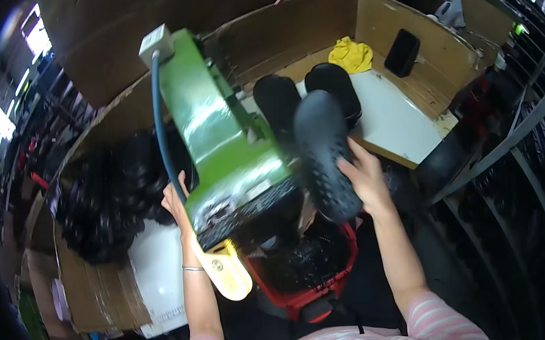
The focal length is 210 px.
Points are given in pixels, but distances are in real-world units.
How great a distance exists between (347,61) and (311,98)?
0.357m

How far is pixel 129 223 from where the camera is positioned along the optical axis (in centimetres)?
46.2

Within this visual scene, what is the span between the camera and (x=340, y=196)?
0.343m

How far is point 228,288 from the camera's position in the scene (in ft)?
0.580

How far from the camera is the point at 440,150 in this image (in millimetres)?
1111

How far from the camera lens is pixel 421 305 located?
228 millimetres

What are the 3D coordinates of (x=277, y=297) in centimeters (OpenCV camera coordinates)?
(0.8, 62.5, 88.4)

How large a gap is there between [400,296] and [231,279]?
0.348 meters

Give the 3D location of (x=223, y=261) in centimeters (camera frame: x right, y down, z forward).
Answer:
(-4.8, 8.6, 18.0)

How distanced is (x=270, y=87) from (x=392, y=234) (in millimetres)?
495

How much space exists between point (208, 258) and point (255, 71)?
0.626m

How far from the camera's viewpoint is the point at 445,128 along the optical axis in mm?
450

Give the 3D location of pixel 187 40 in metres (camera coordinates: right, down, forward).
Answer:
(-0.121, -0.172, 0.225)

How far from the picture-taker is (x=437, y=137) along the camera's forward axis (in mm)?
448

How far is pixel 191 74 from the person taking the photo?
19.9 cm

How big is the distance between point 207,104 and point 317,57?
2.035 feet

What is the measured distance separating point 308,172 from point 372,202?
0.134 meters

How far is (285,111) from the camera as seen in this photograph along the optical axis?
56.1 cm
